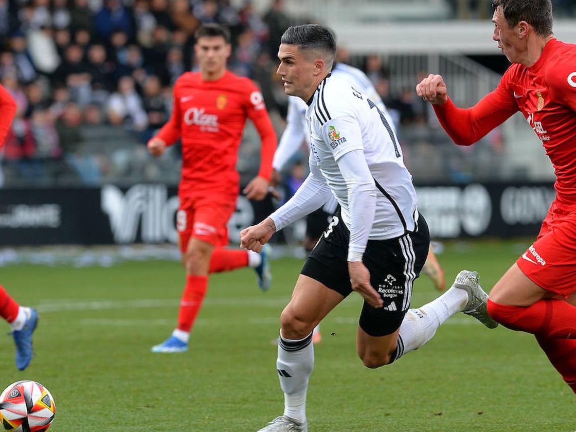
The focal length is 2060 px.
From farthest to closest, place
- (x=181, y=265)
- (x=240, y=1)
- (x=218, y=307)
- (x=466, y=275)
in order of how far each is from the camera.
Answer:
(x=240, y=1) → (x=181, y=265) → (x=218, y=307) → (x=466, y=275)

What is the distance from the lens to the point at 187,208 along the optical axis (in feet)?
62.0

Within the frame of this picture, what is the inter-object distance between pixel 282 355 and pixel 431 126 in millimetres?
34432

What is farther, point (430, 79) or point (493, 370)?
point (493, 370)

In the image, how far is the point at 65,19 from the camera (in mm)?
42998

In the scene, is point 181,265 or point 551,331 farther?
point 181,265

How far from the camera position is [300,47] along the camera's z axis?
35.9 feet

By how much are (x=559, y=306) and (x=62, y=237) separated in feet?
86.5

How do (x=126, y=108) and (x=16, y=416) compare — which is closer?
(x=16, y=416)

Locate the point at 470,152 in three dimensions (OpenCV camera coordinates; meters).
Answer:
(3.66, -1.28, 41.31)

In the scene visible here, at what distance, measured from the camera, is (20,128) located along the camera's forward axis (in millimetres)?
36123

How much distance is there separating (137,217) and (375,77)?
11587 millimetres

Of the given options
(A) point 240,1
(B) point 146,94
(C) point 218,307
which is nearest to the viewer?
(C) point 218,307

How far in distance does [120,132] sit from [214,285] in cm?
997

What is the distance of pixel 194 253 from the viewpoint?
60.0 ft

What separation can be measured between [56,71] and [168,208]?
517 centimetres

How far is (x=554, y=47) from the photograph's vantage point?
34.4ft

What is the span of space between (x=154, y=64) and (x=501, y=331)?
24939mm

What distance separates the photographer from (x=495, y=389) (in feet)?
45.8

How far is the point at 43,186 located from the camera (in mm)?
35998

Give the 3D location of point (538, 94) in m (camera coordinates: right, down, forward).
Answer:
(1.29, -0.62, 10.60)

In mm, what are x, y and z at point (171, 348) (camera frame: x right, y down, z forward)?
(-992, 1128, 17531)

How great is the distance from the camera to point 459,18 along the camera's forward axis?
186 ft
